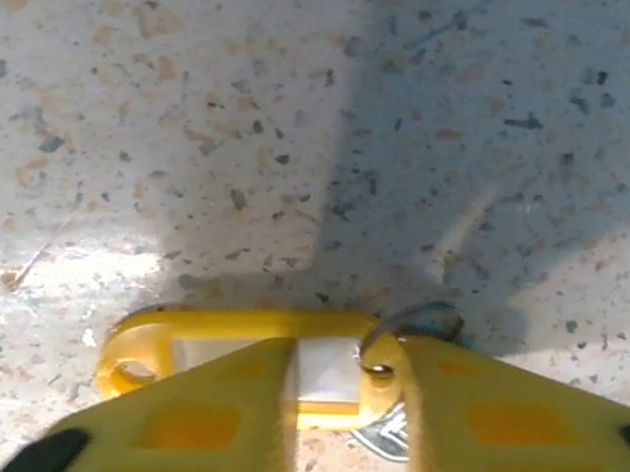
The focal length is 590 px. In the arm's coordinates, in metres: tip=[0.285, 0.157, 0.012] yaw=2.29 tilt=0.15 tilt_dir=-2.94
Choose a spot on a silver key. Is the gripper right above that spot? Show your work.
Silver key: at (384, 432)
Where the gripper would land: (349, 365)
Gap right in the image ≈ 0.007 m
Gap up in the image ≈ -0.017 m
Image right, in the arm's axes = (cos(yaw), sin(yaw)) = (cos(2.29), sin(2.29)) = (-0.659, 0.752)
Image up, in the arm's axes = (-sin(yaw), cos(yaw)) = (-0.752, -0.659)
Move = gap right × image right + gap up × image up = 0.007 × (-0.659, 0.752) + (-0.017) × (-0.752, -0.659) = (0.008, 0.016) m
Target = tip + move = (0.285, 0.157) + (0.008, 0.016) = (0.293, 0.173) m
Length of the move = √(0.008² + 0.016²) = 0.018 m
Lined up (within 0.02 m)? 0.018 < 0.02, so yes
